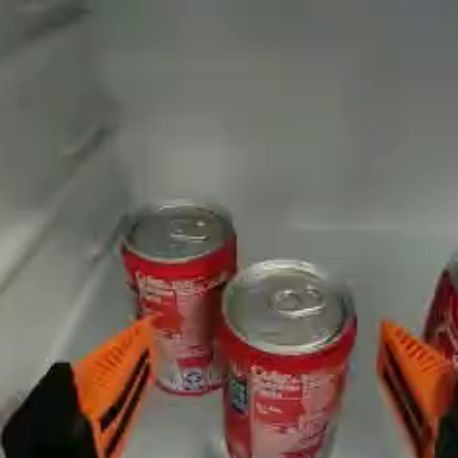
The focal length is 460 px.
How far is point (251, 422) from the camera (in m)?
0.200
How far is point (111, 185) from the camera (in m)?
0.378
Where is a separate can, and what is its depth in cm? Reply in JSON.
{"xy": [290, 321], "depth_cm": 18.2}
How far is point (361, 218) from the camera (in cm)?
42.0
